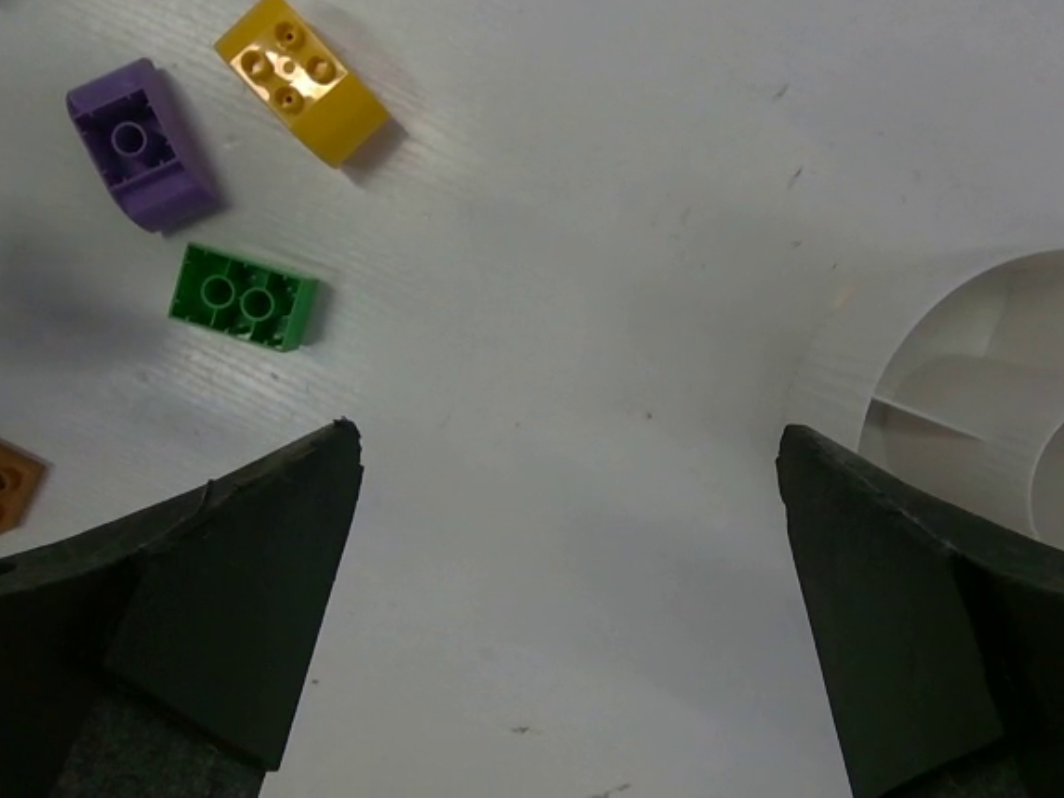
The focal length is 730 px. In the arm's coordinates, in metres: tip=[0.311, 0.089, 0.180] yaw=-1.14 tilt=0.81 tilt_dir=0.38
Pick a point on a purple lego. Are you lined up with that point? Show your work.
Purple lego: pixel (125, 112)
Where the gripper would land if lowered vertically: (563, 364)
Offset right in the picture ≈ -0.170 m
Offset up in the picture ≈ 0.101 m
Picture right, in the arm's axes = (cos(yaw), sin(yaw)) = (cos(-1.14), sin(-1.14)) = (0.418, -0.909)
Picture up, in the arm's axes = (-sin(yaw), cos(yaw)) = (0.909, 0.418)
Move = offset right × picture right + offset up × picture up = -0.170 × (0.418, -0.909) + 0.101 × (0.909, 0.418) = (0.021, 0.197) m
New position = tip + move = (0.311, 0.089) + (0.021, 0.197) = (0.332, 0.286) m
Distance to move = √(0.021² + 0.197²) = 0.198 m
Lined up (within 0.02 m)? 0.198 ≥ 0.02, so no
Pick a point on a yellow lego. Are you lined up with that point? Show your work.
Yellow lego: pixel (273, 51)
Where the gripper would land if lowered vertically: (563, 364)
Offset right in the picture ≈ -0.106 m
Offset up in the picture ≈ 0.119 m
Picture right, in the arm's axes = (cos(yaw), sin(yaw)) = (cos(-1.14), sin(-1.14)) = (0.418, -0.909)
Picture up, in the arm's axes = (-sin(yaw), cos(yaw)) = (0.909, 0.418)
Move = offset right × picture right + offset up × picture up = -0.106 × (0.418, -0.909) + 0.119 × (0.909, 0.418) = (0.064, 0.146) m
New position = tip + move = (0.311, 0.089) + (0.064, 0.146) = (0.375, 0.235) m
Distance to move = √(0.064² + 0.146²) = 0.159 m
Lined up (within 0.02 m)? 0.159 ≥ 0.02, so no
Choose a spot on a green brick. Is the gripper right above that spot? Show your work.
Green brick: pixel (240, 297)
Where the gripper would land if lowered vertically: (563, 364)
Offset right in the picture ≈ -0.128 m
Offset up in the picture ≈ 0.029 m
Picture right, in the arm's axes = (cos(yaw), sin(yaw)) = (cos(-1.14), sin(-1.14)) = (0.418, -0.909)
Picture up, in the arm's axes = (-sin(yaw), cos(yaw)) = (0.909, 0.418)
Move = offset right × picture right + offset up × picture up = -0.128 × (0.418, -0.909) + 0.029 × (0.909, 0.418) = (-0.027, 0.128) m
New position = tip + move = (0.311, 0.089) + (-0.027, 0.128) = (0.284, 0.217) m
Distance to move = √((-0.027)² + 0.128²) = 0.131 m
Lined up (within 0.02 m)? 0.131 ≥ 0.02, so no
